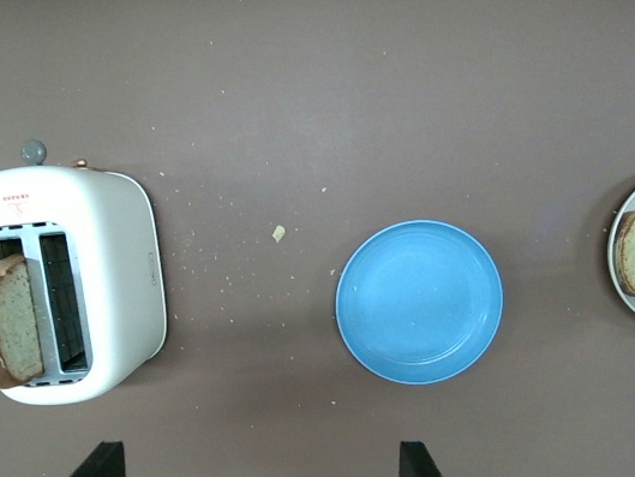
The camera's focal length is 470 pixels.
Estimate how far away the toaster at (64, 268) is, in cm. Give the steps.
Physical size ~ 21.3 cm
Edges: (49, 166), (83, 399)
Size in pixels = sqrt((83 - 49)**2 + (399 - 166)**2) = 235 px
Depth = focal length * physical size / size in pixels = 470 * 21.3 / 235 = 42.6 cm
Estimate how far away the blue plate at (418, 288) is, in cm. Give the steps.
Physical size ~ 19.7 cm
Edges: (336, 302), (502, 302)
Size in pixels = 502 - 336 = 166 px
Depth = focal length * physical size / size in pixels = 470 * 19.7 / 166 = 55.8 cm
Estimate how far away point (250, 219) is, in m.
0.56
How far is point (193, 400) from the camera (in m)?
0.60
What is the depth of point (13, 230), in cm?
41.3
